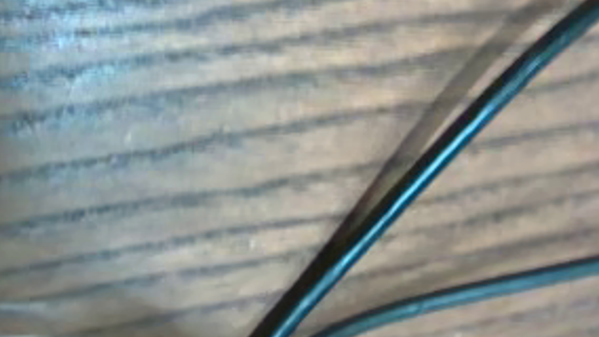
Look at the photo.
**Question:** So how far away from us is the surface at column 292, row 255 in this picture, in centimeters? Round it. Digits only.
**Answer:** 14

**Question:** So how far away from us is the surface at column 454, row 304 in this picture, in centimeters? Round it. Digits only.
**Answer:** 16

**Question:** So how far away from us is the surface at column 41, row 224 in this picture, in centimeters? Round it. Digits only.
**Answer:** 11

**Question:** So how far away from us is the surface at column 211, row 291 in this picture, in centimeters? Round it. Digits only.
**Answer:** 13

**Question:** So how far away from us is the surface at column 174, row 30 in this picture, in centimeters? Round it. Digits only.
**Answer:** 12

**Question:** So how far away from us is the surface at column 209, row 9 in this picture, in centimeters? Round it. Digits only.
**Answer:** 12

